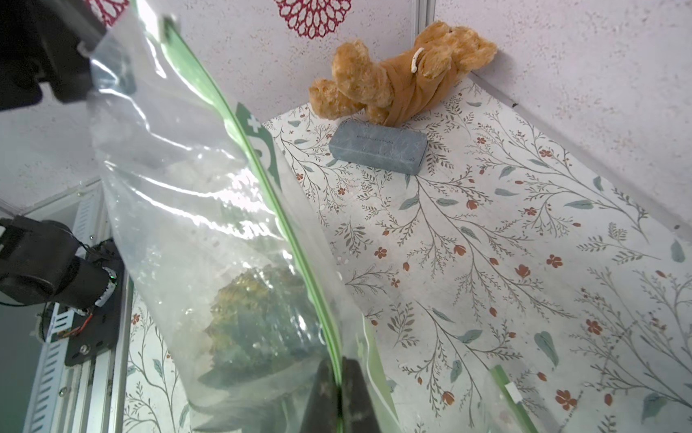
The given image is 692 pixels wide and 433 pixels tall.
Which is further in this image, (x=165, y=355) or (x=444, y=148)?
(x=444, y=148)

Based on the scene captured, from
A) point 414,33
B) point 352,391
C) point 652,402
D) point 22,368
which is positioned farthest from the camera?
point 414,33

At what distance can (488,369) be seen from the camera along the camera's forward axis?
11.79 inches

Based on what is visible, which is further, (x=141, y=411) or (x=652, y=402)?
(x=141, y=411)

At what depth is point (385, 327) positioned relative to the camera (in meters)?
0.341

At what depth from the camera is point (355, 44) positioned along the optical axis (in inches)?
14.97

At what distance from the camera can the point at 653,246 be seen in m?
0.339

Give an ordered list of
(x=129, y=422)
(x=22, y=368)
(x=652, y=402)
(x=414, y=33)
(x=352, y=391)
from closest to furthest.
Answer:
1. (x=352, y=391)
2. (x=652, y=402)
3. (x=129, y=422)
4. (x=22, y=368)
5. (x=414, y=33)

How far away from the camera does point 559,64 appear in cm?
43.8

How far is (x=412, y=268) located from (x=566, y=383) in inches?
7.41

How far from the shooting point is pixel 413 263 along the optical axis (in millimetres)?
378

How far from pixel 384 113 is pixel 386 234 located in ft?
0.665

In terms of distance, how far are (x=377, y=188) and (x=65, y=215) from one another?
65.7 cm

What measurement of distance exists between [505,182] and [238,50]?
56.1cm

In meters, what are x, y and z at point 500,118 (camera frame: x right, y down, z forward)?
(0.276, -0.163, 0.497)

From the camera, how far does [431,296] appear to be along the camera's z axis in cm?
35.1

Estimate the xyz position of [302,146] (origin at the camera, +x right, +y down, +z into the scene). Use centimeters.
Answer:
(-8.9, -13.2, 54.9)

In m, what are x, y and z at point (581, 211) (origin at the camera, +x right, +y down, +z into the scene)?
(0.320, -0.006, 0.378)

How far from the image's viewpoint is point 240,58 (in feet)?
1.902

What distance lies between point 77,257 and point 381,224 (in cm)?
45.4

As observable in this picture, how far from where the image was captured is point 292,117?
604 mm

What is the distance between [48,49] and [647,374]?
1.669 feet

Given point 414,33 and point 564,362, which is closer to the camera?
point 564,362
